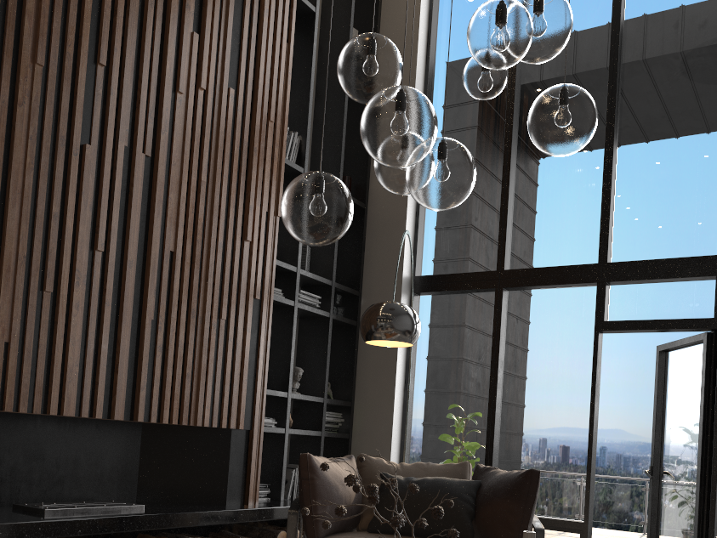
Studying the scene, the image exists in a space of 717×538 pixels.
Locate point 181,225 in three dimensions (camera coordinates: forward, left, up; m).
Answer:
(4.87, 1.13, 0.27)

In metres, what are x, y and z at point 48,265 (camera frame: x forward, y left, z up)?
(4.02, 1.65, 0.01)

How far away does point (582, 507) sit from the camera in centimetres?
570

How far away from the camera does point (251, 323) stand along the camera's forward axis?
17.6 ft

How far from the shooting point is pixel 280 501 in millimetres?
5708

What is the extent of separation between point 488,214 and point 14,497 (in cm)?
446

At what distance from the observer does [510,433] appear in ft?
20.2

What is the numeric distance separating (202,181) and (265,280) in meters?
0.87

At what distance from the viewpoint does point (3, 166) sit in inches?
154

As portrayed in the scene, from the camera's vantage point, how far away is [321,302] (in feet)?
21.6

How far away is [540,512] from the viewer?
586 centimetres

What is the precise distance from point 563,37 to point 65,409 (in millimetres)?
3064

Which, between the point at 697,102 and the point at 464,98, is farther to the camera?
the point at 464,98

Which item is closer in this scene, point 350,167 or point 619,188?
point 619,188

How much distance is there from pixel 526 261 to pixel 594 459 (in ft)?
5.82

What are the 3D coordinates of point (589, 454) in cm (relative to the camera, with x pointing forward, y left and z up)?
(567, -181, -143)

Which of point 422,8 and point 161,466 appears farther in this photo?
point 422,8

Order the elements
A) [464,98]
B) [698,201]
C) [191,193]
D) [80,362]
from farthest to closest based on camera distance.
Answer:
[464,98] → [698,201] → [191,193] → [80,362]

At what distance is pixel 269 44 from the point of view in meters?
5.80

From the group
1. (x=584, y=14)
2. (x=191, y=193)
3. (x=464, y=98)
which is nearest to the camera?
(x=191, y=193)

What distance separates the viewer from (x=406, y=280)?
6.83 m

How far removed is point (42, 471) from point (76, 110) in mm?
2084

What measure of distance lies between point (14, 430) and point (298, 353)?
9.19 feet
